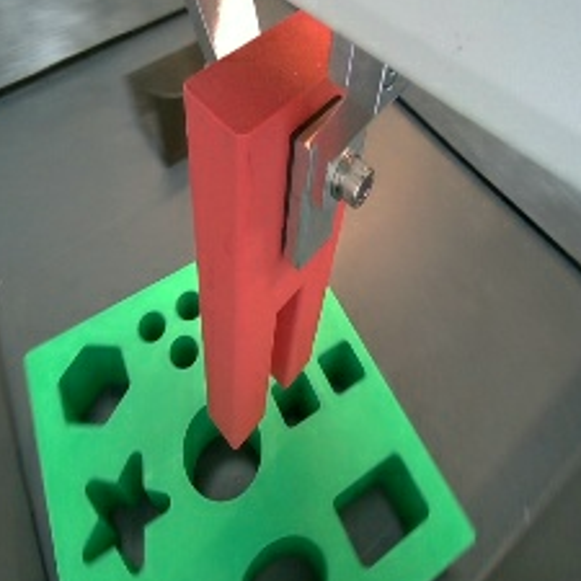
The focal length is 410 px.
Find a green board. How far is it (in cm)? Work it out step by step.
Pixel: (344, 486)
Endpoints: (46, 479), (405, 422)
Size in pixels = √((405 − 46)² + (479 − 422)²) = 363 px
Real size ≈ 24.2 cm
Depth = focal length × real size ÷ size in pixels = 410 × 24.2 ÷ 363 = 27.3 cm
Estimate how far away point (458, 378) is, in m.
0.34
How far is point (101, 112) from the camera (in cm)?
52.0
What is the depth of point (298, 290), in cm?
18.7
